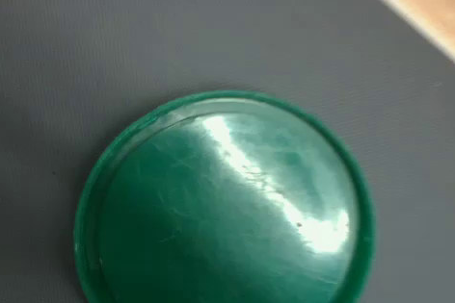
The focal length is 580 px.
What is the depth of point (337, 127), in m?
0.179
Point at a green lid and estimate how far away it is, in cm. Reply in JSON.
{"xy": [224, 219], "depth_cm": 17.7}
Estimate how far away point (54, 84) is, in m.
0.167
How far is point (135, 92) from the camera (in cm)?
17.0
